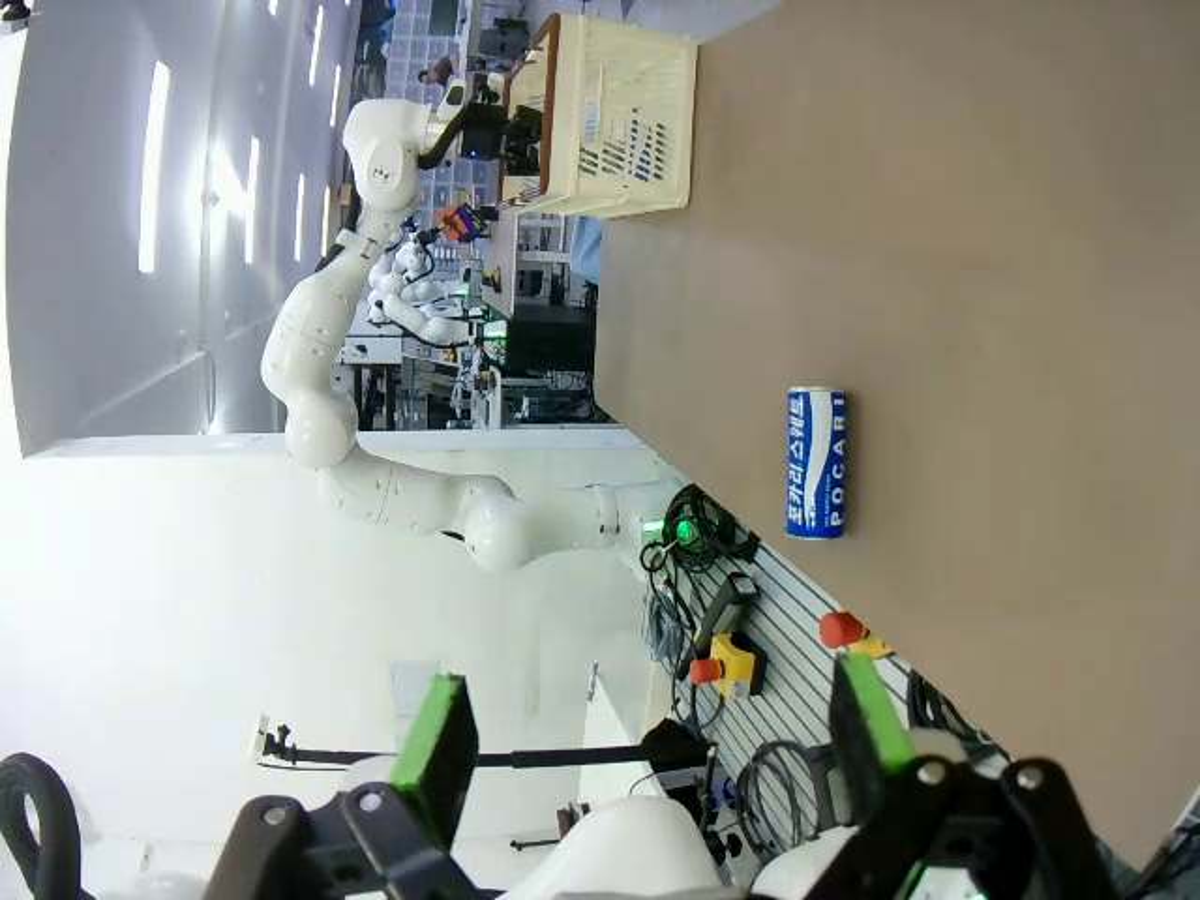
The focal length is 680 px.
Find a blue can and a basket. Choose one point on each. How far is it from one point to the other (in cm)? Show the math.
Blue can: pixel (814, 407), depth ≈ 56.4 cm
Basket: pixel (610, 85), depth ≈ 78.7 cm
Offset in the image plane ≈ 47.6 cm
Depth offset = 78.7 - 56.4 = 22.3 cm
Straight-line distance = √(offset in the image plane² + depth offset²) = √(47.6² + 22.3²) = 52.6 cm
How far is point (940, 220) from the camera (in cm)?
44.8
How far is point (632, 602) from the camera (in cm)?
219.5
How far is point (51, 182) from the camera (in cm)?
179.1
